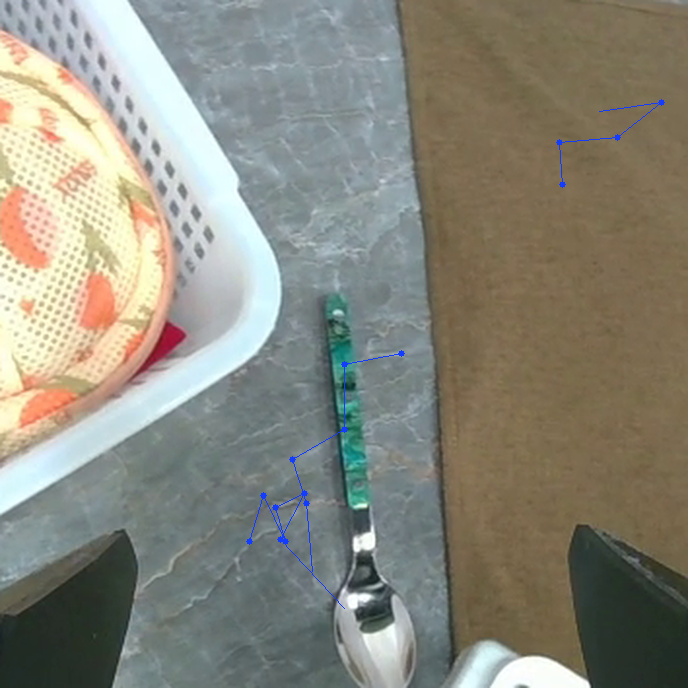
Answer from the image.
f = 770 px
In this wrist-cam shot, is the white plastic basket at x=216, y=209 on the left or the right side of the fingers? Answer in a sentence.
To grasp the white plastic basket at x=216, y=209, the jaws have to slide left.
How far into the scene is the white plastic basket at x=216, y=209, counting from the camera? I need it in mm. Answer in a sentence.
Along the camera's viewing axis, the white plastic basket at x=216, y=209 is 303 millimetres out.
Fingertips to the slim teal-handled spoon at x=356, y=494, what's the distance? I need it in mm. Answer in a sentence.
From the end effector fingertips to the slim teal-handled spoon at x=356, y=494 it is 250 millimetres.
